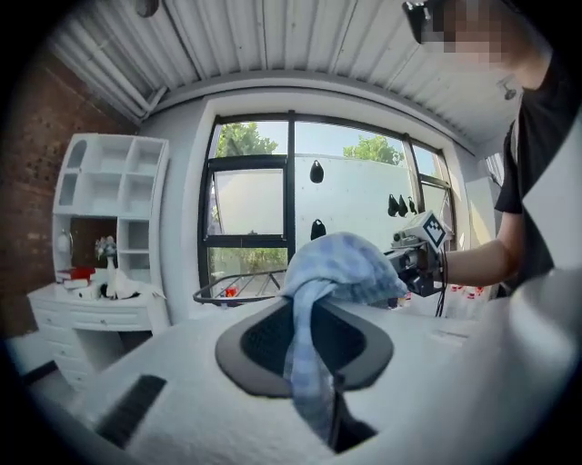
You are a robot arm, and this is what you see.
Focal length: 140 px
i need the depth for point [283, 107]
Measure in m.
Seen from the camera, point [283, 107] lies at a depth of 1.32 m.
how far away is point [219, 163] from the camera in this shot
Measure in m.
The camera depth at point [219, 163] is 1.29 m.
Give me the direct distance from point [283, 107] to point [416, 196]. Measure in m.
Point [283, 107] and point [416, 196] sit about 2.02 m from each other.
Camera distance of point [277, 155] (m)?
From the viewpoint of this photo, point [277, 155] is 1.34 m away.
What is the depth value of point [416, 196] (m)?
By my estimate, point [416, 196] is 1.45 m from the camera.
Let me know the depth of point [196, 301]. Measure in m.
From where the picture was taken, point [196, 301] is about 0.52 m away.
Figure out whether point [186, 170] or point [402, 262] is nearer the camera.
Weighing point [402, 262] against point [186, 170] for camera distance, the nearer is point [402, 262].
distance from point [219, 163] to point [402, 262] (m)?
The distance from point [219, 163] to point [402, 262] is 1.68 m.
